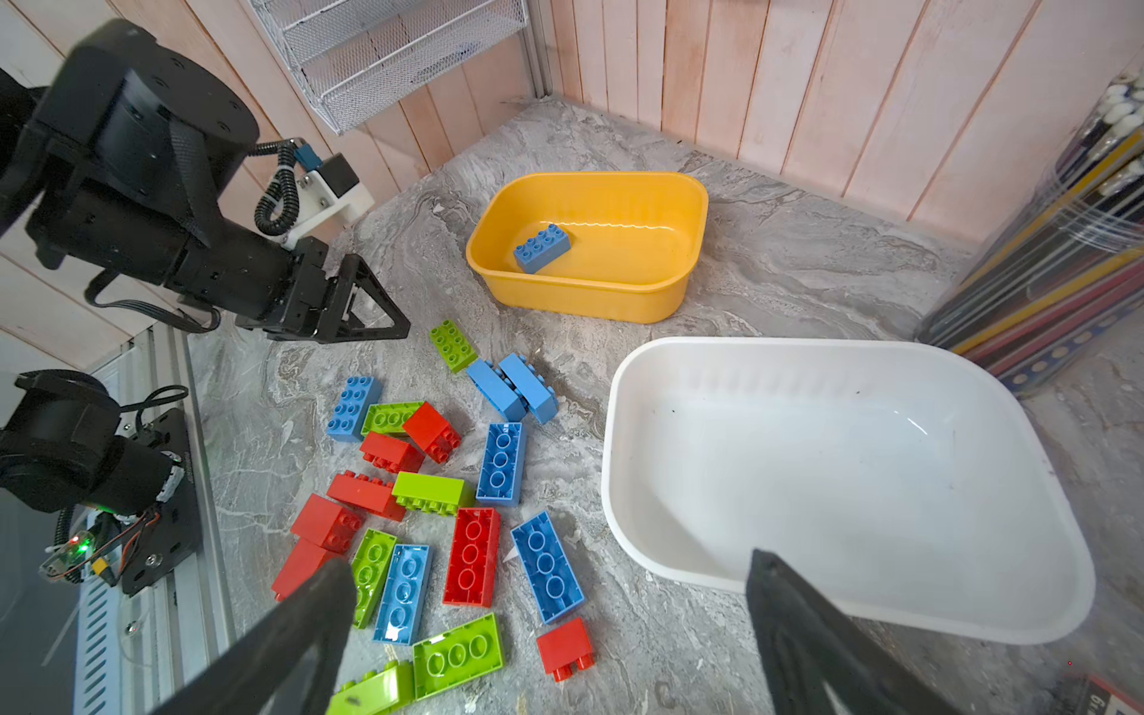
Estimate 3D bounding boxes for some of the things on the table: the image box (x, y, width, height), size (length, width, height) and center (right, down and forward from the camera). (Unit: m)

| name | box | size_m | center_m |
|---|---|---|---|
| red toy brick | [443, 508, 58, 100] | [0.063, 0.035, 0.023] | [-0.074, 0.146, 0.311] |
| green toy brick | [392, 471, 83, 45] | [0.064, 0.026, 0.031] | [-0.115, 0.113, 0.338] |
| red toy brick | [327, 470, 79, 51] | [0.066, 0.024, 0.030] | [-0.177, 0.117, 0.348] |
| red toy brick | [404, 402, 57, 62] | [0.040, 0.030, 0.032] | [-0.128, 0.070, 0.370] |

